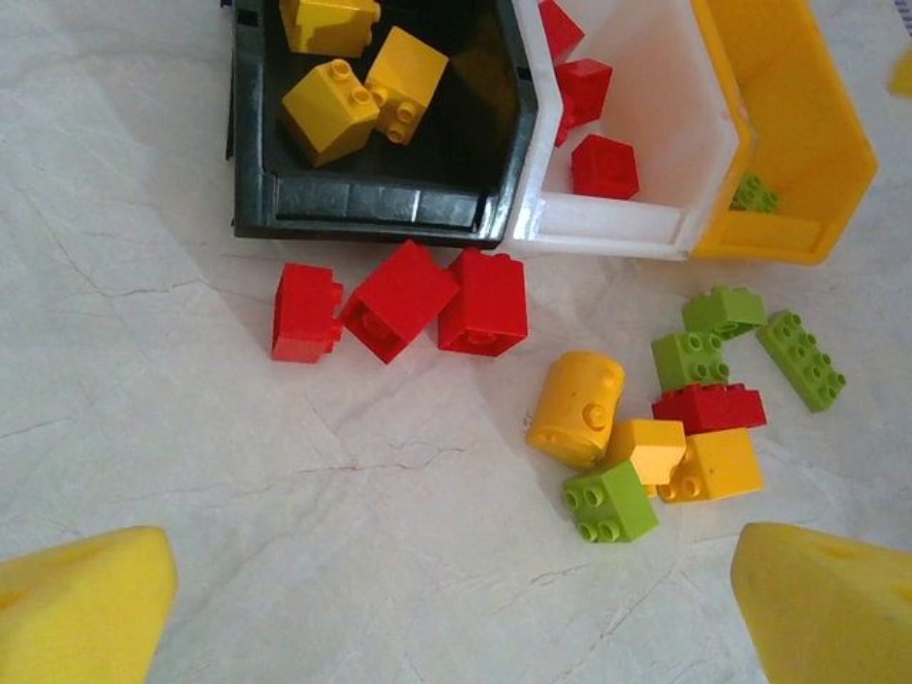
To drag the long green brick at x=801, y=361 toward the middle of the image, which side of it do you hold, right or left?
left
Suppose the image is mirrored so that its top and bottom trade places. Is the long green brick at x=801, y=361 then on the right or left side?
right
